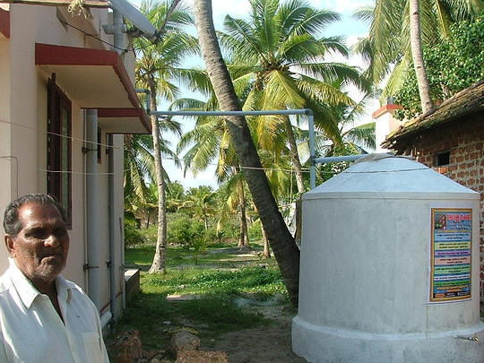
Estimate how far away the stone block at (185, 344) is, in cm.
617.2
